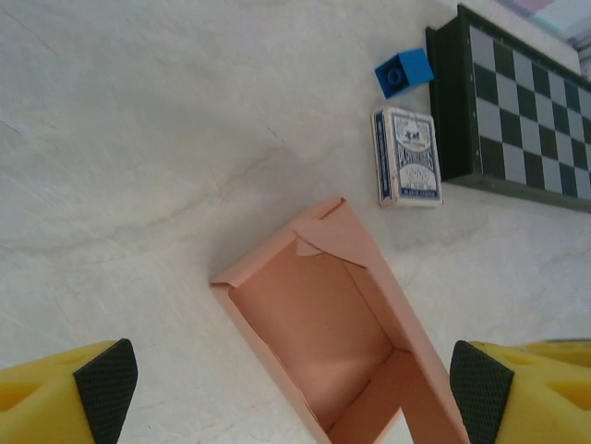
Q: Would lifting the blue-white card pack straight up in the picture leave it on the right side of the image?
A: Yes.
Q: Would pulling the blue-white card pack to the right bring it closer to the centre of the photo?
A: No.
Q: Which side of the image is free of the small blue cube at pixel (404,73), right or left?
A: Left.
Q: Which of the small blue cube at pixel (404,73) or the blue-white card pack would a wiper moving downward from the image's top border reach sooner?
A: The small blue cube.
